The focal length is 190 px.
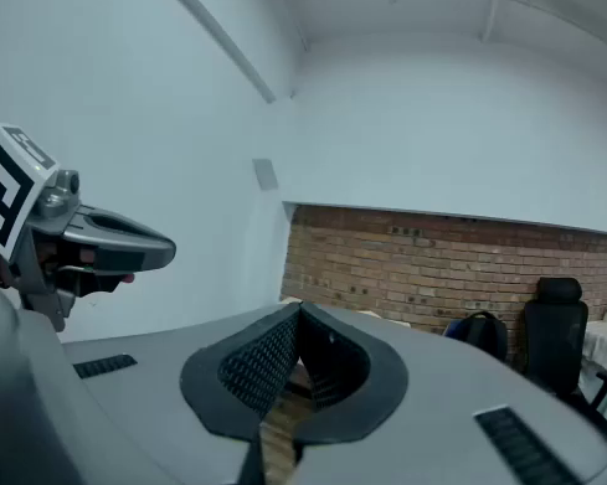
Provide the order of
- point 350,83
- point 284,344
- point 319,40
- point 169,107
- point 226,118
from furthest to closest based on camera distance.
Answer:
point 319,40, point 350,83, point 226,118, point 169,107, point 284,344

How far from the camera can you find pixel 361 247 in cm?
120.3

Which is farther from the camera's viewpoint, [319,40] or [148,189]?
[319,40]

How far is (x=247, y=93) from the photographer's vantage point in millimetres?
948

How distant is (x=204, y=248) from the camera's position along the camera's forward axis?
94.0 cm

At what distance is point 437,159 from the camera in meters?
0.900

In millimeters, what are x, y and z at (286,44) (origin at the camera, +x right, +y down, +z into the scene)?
(-132, -1634, 1037)

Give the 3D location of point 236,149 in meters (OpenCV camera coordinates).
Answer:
(-0.407, -0.555, 0.999)

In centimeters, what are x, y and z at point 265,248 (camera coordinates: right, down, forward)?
(-25.5, 4.4, 123.5)

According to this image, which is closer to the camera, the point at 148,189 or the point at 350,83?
the point at 148,189

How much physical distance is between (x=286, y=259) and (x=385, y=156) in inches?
38.71

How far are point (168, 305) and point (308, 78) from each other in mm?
1929

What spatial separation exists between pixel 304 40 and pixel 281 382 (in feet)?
7.613

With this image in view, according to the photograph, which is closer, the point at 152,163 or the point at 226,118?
the point at 152,163

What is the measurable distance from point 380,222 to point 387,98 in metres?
0.875

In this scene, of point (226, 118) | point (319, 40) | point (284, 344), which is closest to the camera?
point (284, 344)

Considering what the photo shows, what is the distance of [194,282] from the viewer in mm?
916

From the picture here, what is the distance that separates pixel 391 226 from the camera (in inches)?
44.83

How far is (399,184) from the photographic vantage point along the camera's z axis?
98.8 centimetres

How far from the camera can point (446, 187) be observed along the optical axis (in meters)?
0.885

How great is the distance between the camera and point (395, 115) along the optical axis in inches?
39.00

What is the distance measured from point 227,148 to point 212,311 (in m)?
0.979

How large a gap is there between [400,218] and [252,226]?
981mm
